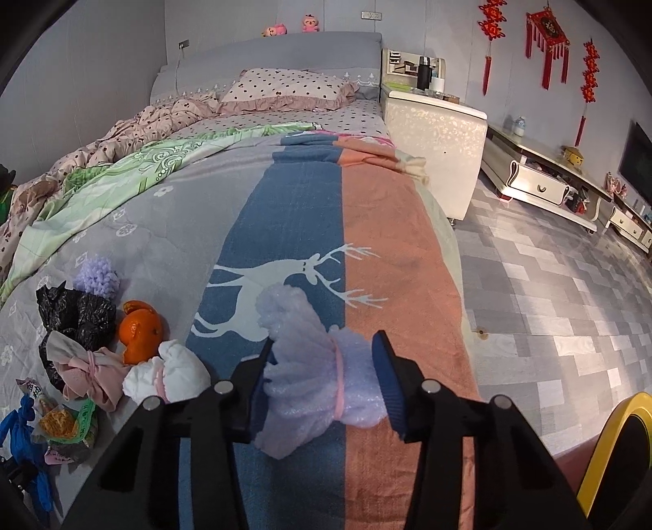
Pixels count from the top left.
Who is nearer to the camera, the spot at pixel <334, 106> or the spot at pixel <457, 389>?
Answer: The spot at pixel <457, 389>.
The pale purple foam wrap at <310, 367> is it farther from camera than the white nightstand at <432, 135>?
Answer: No.
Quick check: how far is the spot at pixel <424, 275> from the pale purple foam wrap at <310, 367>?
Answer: About 15.8 centimetres.
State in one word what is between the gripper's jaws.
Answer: Bundle
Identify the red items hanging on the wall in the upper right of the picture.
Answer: They are red hanging decorations with tassels.
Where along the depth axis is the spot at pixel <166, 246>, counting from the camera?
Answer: About 27.7 centimetres.
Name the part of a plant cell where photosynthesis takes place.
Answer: The chloroplast
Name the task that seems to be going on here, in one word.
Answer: Tidying
